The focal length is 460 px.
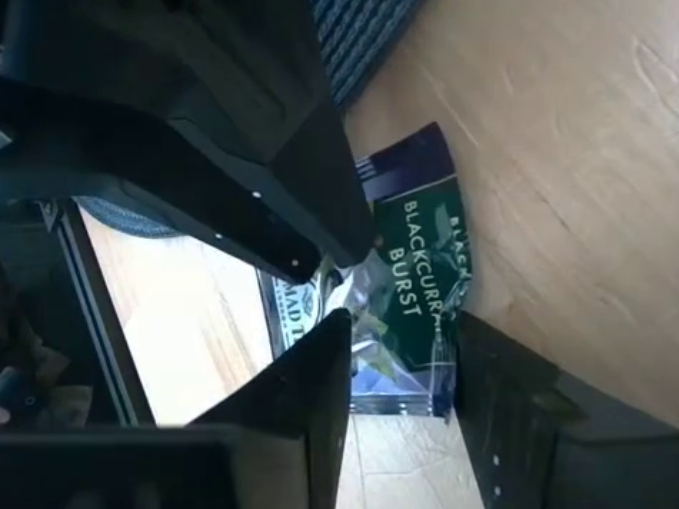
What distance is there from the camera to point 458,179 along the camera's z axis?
0.309 feet

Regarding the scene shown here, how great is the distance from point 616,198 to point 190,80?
0.08 meters

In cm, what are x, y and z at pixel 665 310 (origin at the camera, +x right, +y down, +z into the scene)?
(5.4, 0.9, 7.4)

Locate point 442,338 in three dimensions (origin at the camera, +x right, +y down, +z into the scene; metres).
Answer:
(0.023, 0.018, 0.100)

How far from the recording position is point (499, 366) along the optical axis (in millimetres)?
73

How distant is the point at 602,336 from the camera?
81mm

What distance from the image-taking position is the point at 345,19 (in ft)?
0.35

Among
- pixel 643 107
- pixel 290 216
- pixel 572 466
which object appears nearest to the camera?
pixel 572 466

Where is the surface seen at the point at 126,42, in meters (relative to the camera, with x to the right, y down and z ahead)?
(-0.032, -0.032, 0.072)

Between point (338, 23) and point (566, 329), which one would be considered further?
point (338, 23)

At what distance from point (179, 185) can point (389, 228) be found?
5.3 cm

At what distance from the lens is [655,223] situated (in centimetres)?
7.3

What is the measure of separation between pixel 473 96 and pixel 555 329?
1.90 inches

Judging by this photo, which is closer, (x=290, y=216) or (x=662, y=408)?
(x=662, y=408)

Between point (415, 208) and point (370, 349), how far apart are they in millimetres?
35

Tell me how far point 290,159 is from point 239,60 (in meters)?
0.02

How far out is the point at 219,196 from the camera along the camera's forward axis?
12.0 centimetres

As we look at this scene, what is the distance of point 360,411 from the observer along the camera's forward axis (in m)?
0.12

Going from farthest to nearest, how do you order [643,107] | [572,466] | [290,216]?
[290,216], [643,107], [572,466]

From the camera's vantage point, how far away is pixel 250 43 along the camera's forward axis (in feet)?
0.29

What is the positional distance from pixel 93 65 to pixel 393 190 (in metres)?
0.06

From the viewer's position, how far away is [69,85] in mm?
76
